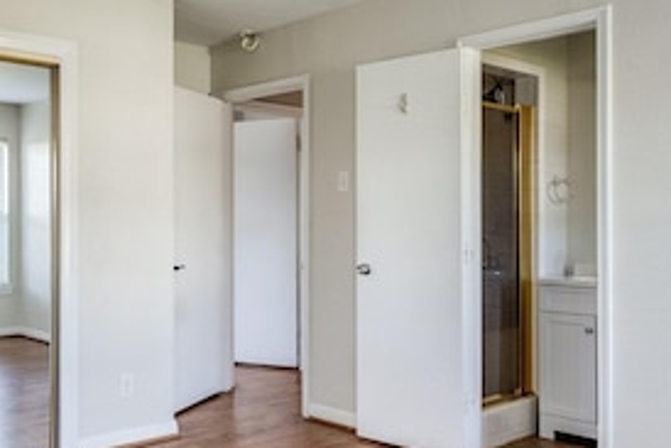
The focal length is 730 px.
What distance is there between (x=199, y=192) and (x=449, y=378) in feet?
6.61

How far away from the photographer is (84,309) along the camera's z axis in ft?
12.2

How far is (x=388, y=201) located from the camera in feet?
14.0

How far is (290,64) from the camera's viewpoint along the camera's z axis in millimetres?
4842

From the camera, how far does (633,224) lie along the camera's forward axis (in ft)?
11.6

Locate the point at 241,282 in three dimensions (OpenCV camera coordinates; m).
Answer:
(-0.87, 0.53, 6.51)

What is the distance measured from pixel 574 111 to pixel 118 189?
278 cm

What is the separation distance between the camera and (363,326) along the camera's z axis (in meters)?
4.37

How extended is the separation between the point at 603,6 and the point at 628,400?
1.75 metres

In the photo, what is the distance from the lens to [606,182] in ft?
11.7

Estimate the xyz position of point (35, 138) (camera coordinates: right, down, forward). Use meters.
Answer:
(-1.58, -0.45, 3.64)

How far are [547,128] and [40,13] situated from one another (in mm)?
2988

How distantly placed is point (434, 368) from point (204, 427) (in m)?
1.41

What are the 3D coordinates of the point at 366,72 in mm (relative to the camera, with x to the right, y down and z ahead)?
(139, -867, 4347)

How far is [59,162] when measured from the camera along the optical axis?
3644mm

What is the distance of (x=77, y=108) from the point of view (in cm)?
370

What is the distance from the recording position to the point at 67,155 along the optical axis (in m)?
3.65

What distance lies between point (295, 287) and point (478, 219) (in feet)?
8.27

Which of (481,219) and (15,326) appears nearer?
(15,326)
